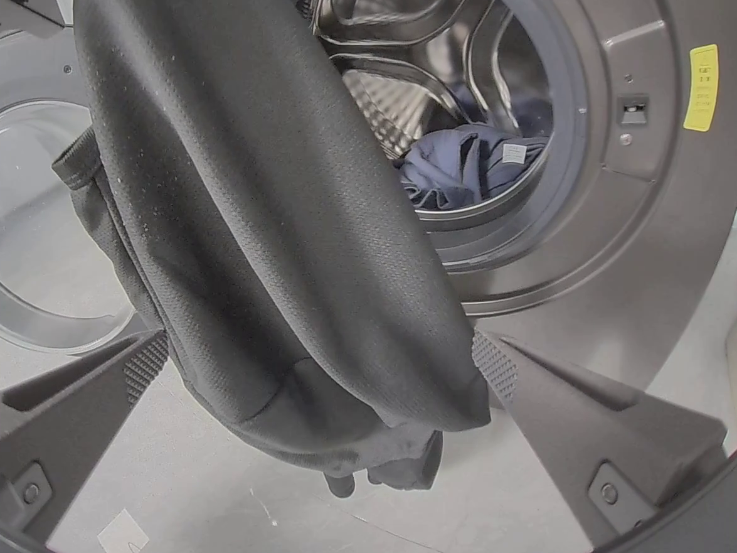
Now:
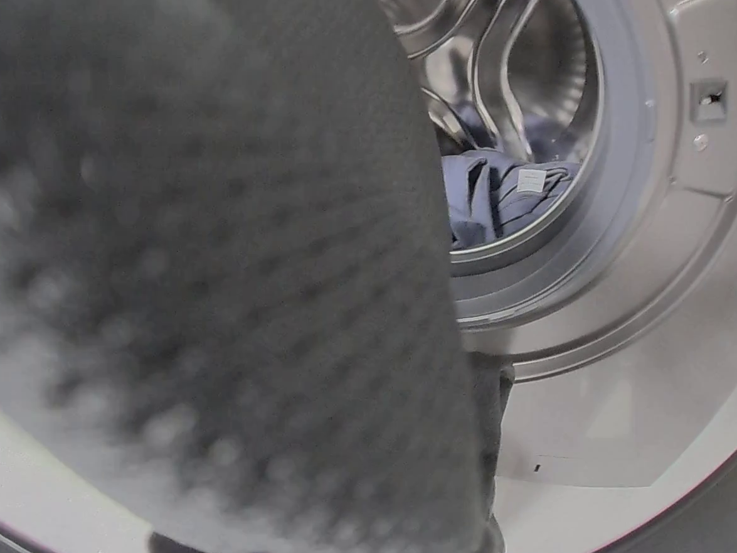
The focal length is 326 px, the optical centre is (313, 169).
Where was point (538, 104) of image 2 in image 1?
[529, 84]
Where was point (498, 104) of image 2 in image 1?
[490, 84]
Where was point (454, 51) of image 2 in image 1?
[452, 36]
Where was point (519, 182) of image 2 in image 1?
[504, 154]
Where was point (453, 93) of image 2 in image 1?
[449, 73]
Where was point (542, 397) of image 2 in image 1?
[513, 330]
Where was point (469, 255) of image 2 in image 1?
[458, 214]
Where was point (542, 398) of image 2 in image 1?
[513, 331]
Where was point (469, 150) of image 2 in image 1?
[463, 124]
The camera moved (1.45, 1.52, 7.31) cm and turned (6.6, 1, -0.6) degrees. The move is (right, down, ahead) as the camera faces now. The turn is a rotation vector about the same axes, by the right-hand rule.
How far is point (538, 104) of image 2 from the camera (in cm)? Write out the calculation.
In image 1: (529, 84)
Lens distortion: too large to triangulate
Depth by eye ≈ 38.8 cm
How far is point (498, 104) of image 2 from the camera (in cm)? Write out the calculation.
In image 1: (490, 84)
Lens distortion: too large to triangulate
Depth by eye ≈ 40.6 cm
